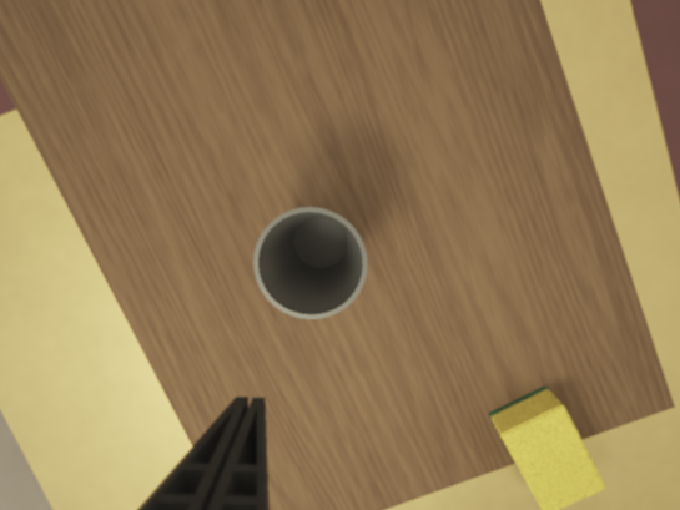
depth at the sponge @ [547, 449]:
0.388 m
point [231, 139] depth value:
0.388 m
more remote of point [671, 38] and the cup @ [310, 263]:
point [671, 38]
point [651, 206] camera distance:
0.391 m
